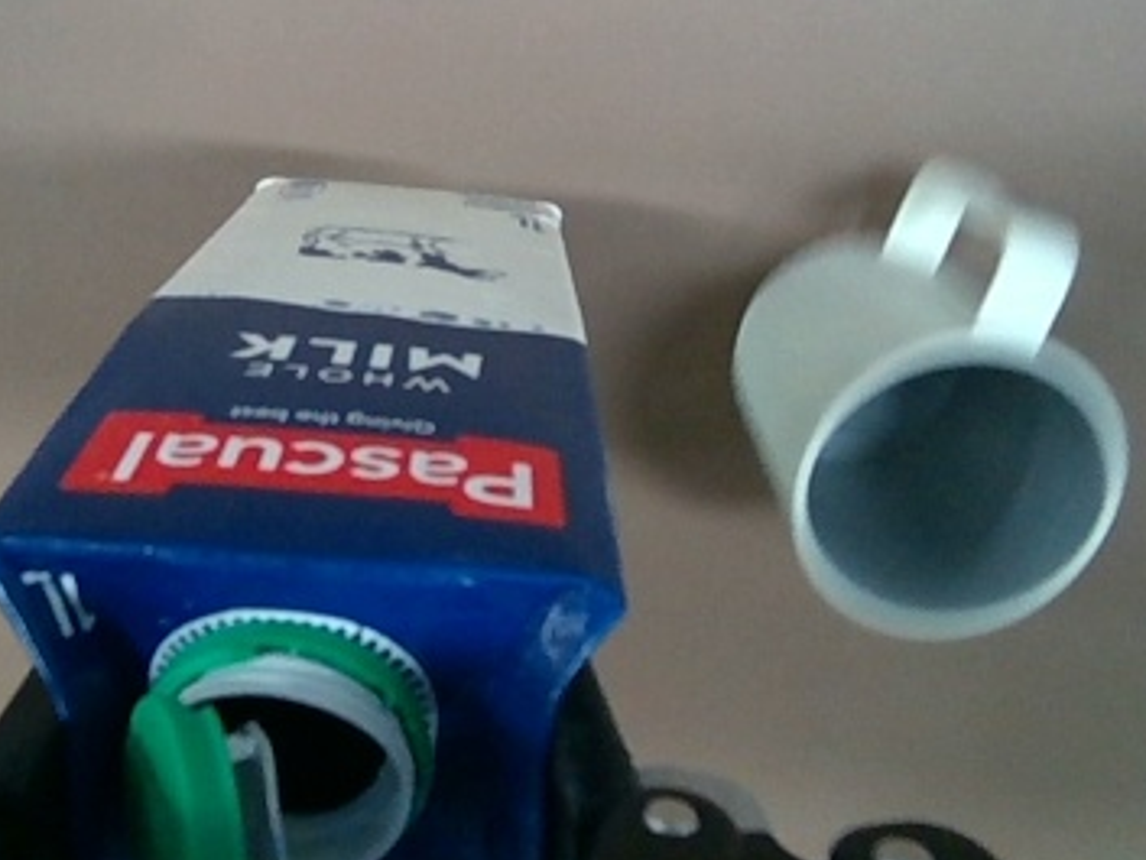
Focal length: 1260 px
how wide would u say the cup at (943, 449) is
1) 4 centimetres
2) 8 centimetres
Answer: 2)
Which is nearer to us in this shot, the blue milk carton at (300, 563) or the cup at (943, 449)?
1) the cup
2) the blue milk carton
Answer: 2)
